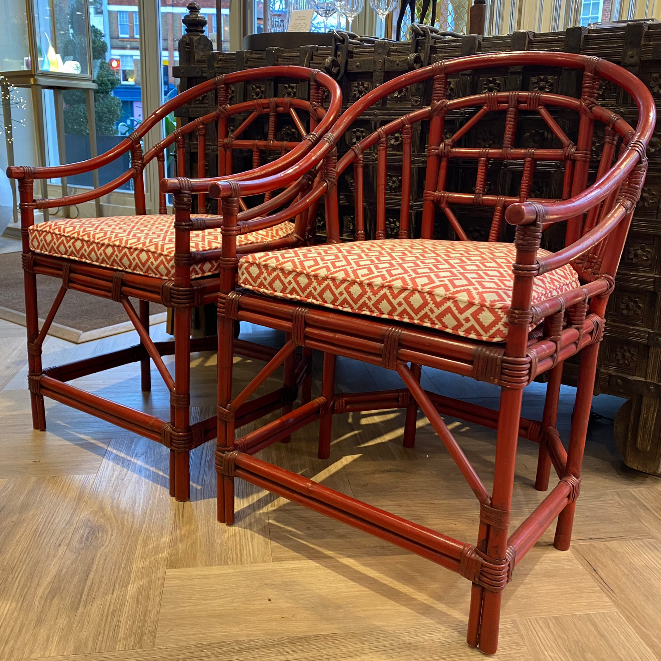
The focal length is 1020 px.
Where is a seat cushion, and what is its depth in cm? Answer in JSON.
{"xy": [405, 281], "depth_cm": 152.6}
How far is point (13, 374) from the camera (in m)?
2.566
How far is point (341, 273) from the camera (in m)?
1.585
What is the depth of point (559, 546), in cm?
179.0
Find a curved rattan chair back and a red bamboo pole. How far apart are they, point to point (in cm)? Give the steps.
Curved rattan chair back: at (487, 154), depth ≈ 193.0 cm
Red bamboo pole: at (443, 433), depth ≈ 151.1 cm
Difference across the image ≈ 50.4 cm
Depth difference = 193.0 - 151.1 = 41.9 cm
Total distance = √(difference across the image² + depth difference²) = √(50.4² + 41.9²) = 65.5 cm
